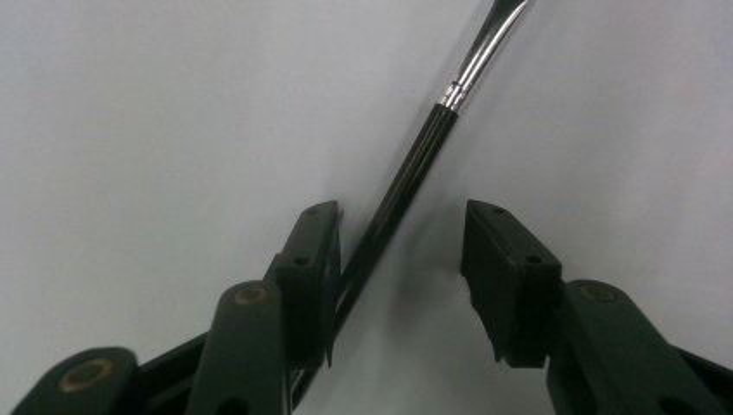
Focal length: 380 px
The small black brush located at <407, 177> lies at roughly 10.7 centimetres from the camera.
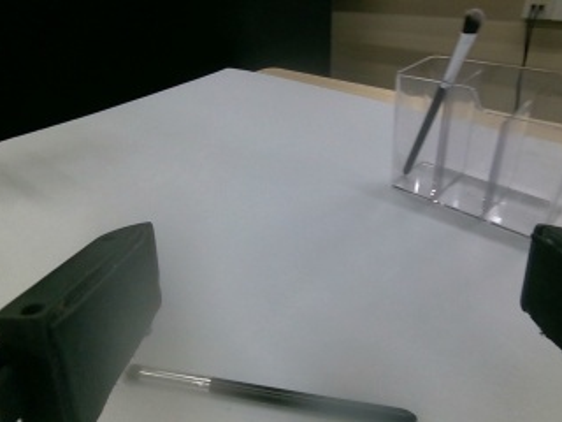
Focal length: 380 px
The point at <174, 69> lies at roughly 109.1 centimetres from the camera.
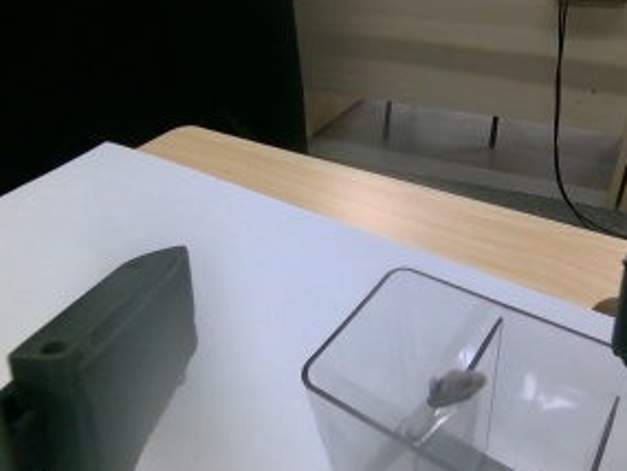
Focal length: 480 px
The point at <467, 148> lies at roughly 175.6 centimetres from the camera.
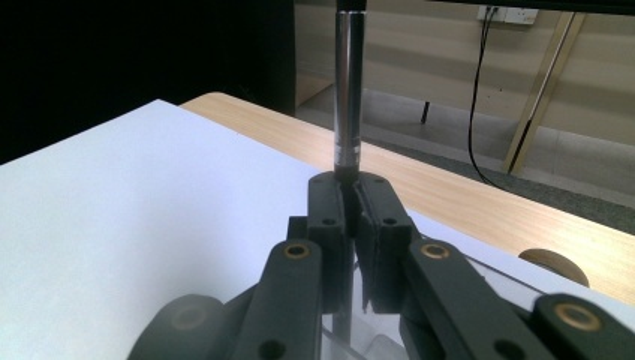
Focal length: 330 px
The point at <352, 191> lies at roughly 10.7 centimetres from the camera.
